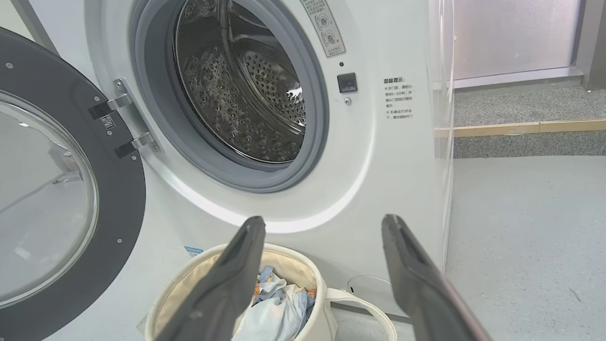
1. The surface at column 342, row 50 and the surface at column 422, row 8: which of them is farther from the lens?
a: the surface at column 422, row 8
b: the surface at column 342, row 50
b
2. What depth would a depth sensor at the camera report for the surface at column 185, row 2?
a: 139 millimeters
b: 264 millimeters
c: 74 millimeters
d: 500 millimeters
d
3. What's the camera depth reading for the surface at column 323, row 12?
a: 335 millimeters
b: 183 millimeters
a
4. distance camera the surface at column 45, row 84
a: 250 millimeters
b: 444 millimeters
b
